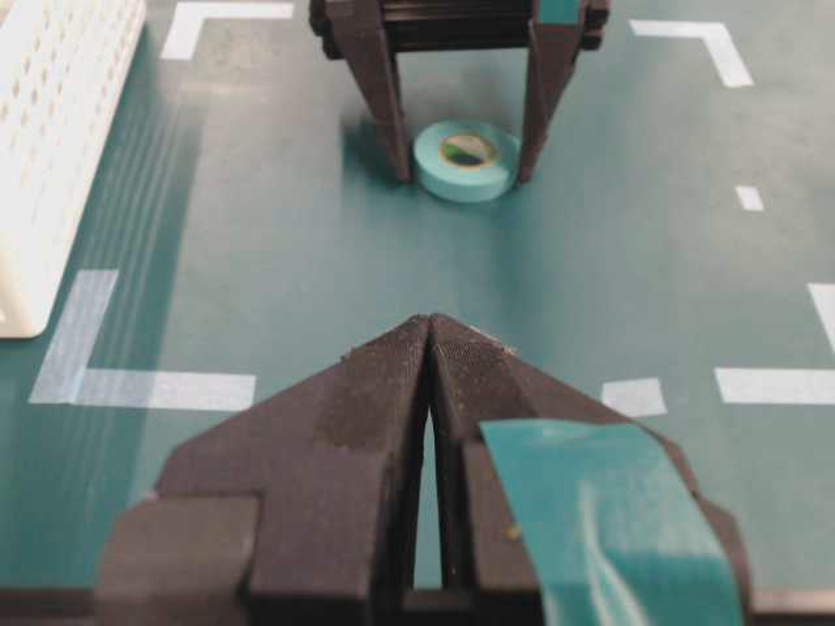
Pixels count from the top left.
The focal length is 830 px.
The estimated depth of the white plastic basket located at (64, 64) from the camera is 0.355 meters.
